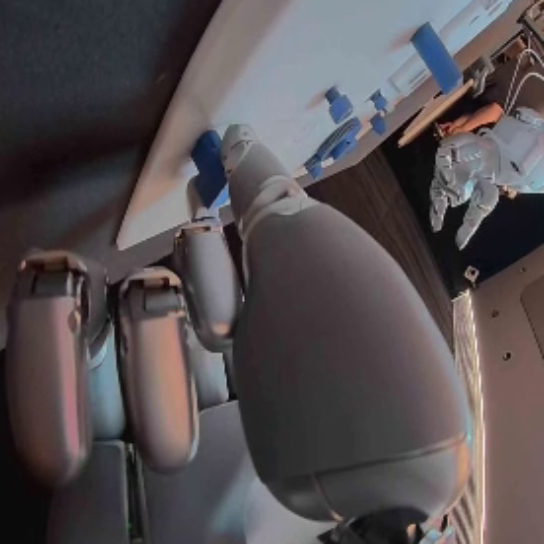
I'd like the distance from the camera to point (121, 48).
[A] 2.2 inches
[B] 4.8 inches
[C] 10.1 inches
[D] 1.1 inches
[A] 2.2 inches

Between point (66, 34) and point (60, 205), which is nearer the lens?
[A] point (60, 205)
[B] point (66, 34)
[B] point (66, 34)

I'm wondering how far point (60, 205) is from point (66, 34).
[A] 2.7 inches
[B] 4.9 inches
[A] 2.7 inches

